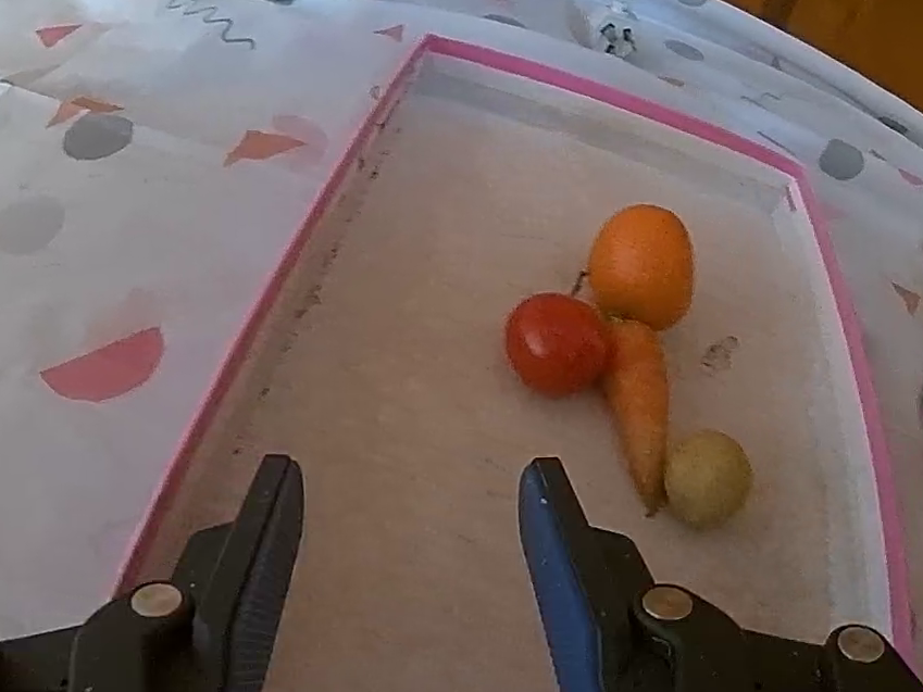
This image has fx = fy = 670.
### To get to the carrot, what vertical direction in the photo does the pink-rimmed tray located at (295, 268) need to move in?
Down

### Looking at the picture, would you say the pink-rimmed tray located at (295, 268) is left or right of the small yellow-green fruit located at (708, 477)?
Left

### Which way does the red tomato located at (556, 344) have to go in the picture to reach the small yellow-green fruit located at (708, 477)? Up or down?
Down

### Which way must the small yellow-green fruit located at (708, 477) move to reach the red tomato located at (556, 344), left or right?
Left

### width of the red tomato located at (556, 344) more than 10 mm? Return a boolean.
True

